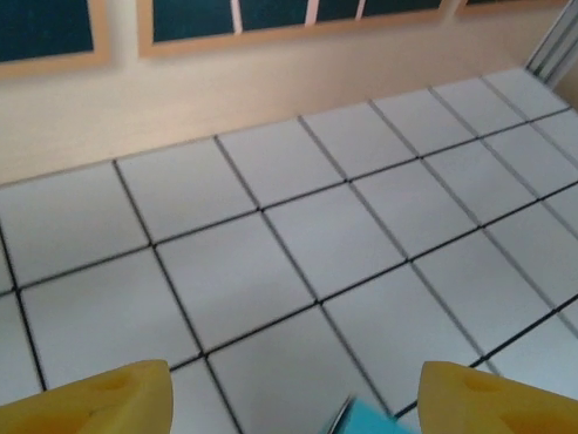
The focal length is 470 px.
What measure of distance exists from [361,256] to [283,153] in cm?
13.3

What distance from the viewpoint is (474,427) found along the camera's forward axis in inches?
2.65

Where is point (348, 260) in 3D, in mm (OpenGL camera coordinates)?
(52, -38, -403)

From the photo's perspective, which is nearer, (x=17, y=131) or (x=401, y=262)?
(x=17, y=131)

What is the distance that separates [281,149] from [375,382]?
23.9 cm

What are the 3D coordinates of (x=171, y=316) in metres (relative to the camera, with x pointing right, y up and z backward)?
(-0.086, -0.073, -0.340)

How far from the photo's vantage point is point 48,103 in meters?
0.340

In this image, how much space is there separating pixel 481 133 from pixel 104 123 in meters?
0.424

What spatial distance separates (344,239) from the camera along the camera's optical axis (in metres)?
0.416

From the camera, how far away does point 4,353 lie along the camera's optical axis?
11.82 inches

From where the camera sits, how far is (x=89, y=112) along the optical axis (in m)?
0.363

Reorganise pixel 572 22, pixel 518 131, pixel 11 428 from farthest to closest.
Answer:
1. pixel 572 22
2. pixel 518 131
3. pixel 11 428

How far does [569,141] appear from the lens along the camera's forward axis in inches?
23.13

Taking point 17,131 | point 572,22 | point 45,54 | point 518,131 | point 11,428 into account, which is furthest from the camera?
point 572,22

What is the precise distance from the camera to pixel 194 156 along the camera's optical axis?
0.437 metres

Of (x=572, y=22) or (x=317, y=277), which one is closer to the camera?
(x=317, y=277)

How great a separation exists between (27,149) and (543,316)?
457mm

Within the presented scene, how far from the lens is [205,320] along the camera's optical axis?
1.126ft

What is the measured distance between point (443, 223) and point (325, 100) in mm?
181

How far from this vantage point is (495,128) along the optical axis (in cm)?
57.1

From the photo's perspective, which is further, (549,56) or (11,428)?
(549,56)

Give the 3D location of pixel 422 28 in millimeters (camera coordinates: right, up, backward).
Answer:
(144, 203, -496)

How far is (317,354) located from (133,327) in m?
0.135
